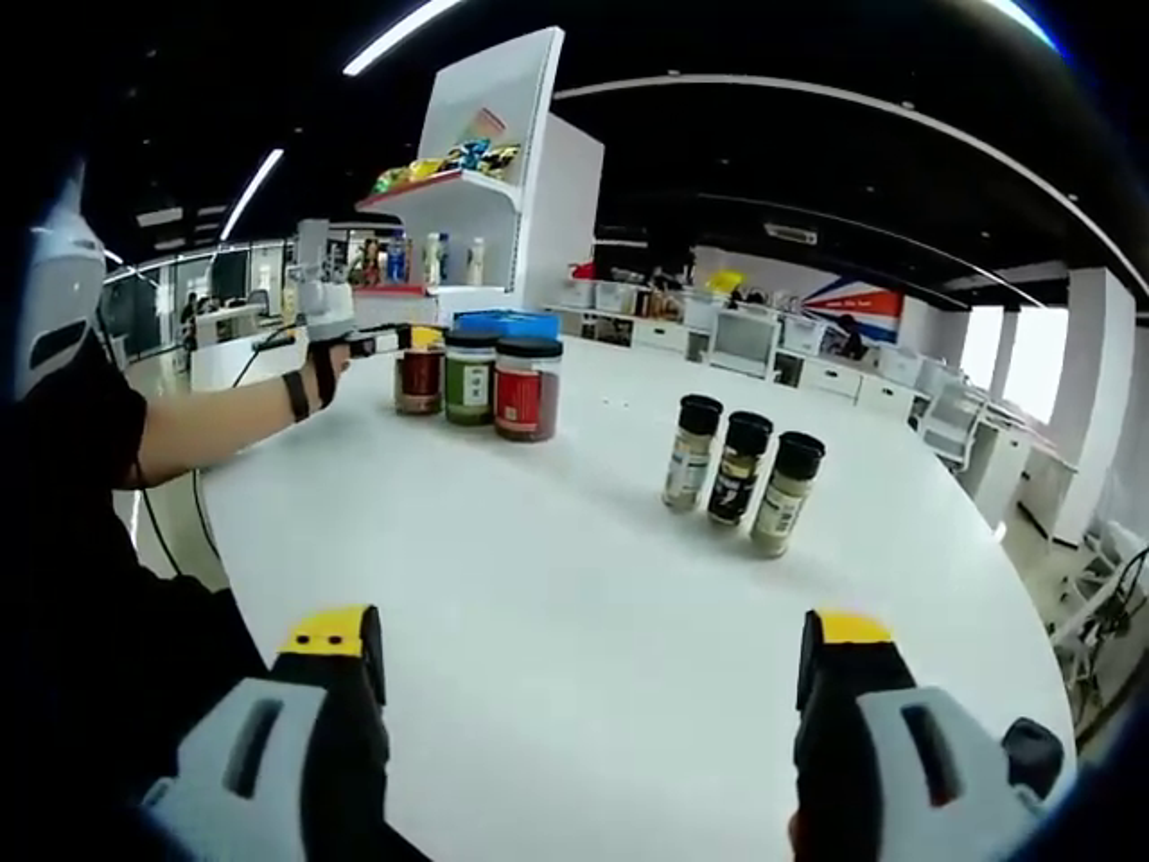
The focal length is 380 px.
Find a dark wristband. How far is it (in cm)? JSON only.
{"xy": [293, 378], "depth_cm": 35.4}
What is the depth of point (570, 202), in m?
3.000
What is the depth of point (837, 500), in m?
0.404
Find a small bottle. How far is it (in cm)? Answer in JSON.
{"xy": [701, 413], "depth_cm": 32.7}
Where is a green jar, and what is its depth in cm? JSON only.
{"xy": [469, 387], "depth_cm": 47.6}
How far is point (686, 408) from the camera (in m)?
0.333
